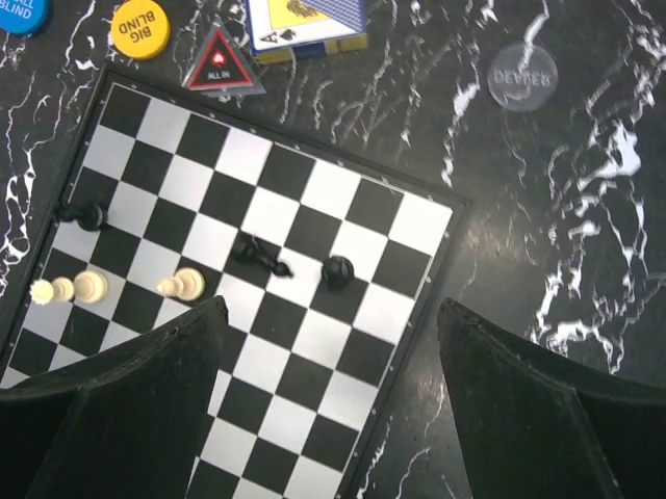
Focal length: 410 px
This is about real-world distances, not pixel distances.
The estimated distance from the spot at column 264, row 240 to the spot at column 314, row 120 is 10.6cm.
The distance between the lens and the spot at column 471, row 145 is 31.6cm.
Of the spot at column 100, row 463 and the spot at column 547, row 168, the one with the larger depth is the spot at column 547, row 168.
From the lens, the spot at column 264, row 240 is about 31.1cm away.
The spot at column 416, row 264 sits 30.0cm from the camera.
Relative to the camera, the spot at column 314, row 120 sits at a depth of 32.9cm.
